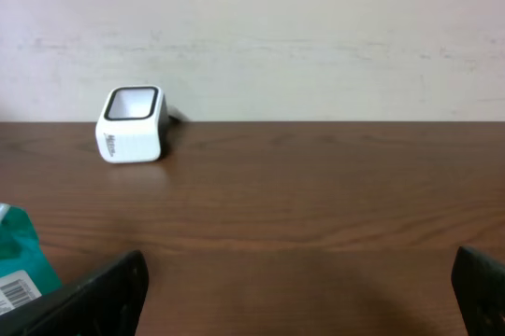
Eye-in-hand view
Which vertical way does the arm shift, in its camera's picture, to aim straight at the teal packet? I'd say down.
